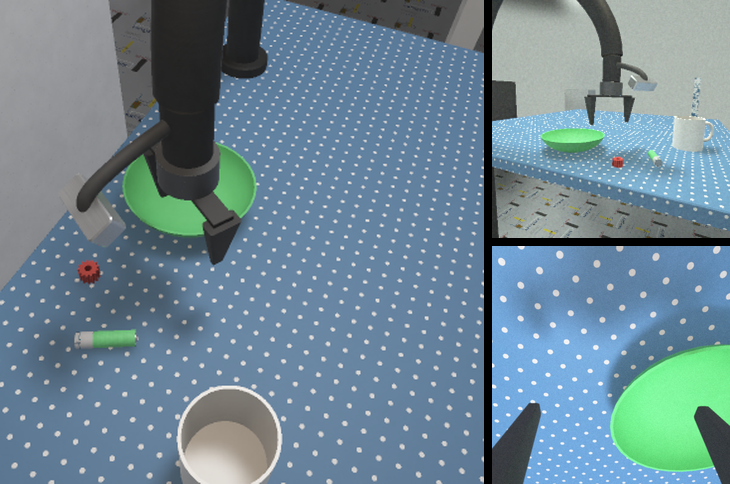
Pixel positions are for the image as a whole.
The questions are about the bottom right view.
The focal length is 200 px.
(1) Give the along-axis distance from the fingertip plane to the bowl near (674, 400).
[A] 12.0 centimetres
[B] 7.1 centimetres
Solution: B
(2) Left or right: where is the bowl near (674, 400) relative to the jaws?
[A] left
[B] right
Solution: B
